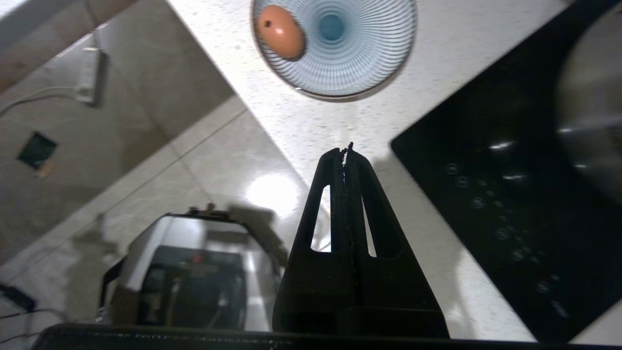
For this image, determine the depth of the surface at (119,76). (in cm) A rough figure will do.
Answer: 121 cm
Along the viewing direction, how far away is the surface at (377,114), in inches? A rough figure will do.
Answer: 15 in
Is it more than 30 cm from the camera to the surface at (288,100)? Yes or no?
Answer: Yes
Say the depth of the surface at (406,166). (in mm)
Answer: 368 mm
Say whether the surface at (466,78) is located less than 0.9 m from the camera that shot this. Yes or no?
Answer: Yes
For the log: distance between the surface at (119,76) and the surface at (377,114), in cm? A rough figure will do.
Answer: 123 cm
